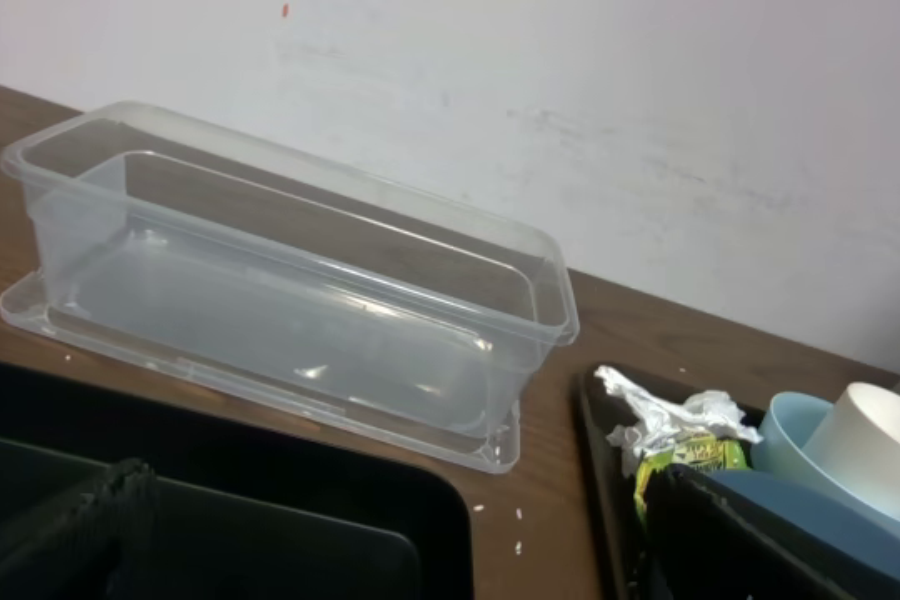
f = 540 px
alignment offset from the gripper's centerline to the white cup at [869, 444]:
Right 0.290 m; down 0.154 m.
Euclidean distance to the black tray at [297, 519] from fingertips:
0.190 m.
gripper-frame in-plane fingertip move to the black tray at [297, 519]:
Left 0.052 m; down 0.139 m.
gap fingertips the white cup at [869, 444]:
0.379 m.
